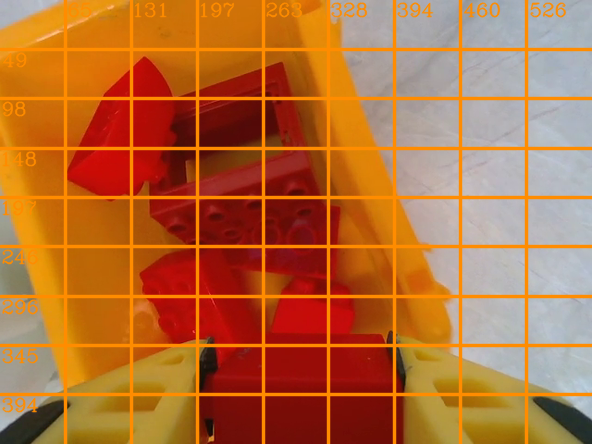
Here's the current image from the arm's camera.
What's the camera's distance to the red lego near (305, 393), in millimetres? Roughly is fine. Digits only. 67
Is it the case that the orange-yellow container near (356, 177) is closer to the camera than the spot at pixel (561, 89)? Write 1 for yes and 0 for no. 1
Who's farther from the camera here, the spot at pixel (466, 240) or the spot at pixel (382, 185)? spot at pixel (466, 240)
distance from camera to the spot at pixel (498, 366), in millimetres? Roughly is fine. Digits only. 173
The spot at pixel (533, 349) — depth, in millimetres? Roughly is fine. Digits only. 171
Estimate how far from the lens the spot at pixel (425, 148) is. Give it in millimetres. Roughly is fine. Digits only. 177
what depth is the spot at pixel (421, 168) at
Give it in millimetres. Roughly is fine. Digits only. 178
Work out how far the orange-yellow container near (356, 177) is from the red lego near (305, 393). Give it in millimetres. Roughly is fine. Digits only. 62
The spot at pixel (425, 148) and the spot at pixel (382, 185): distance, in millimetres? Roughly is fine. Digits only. 87
